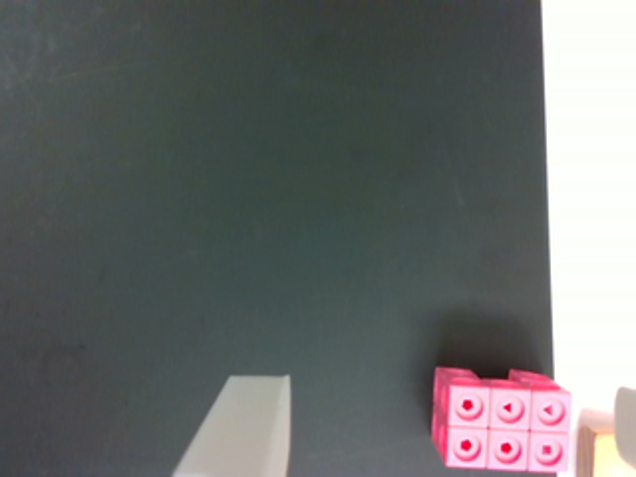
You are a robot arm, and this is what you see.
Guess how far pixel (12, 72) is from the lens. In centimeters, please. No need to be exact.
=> 34
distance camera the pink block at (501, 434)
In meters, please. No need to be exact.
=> 0.30
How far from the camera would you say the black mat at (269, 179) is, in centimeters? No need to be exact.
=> 34
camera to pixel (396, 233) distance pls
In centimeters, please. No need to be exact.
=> 34
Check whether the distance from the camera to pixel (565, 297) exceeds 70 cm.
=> No
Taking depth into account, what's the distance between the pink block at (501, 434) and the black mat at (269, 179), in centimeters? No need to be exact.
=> 18
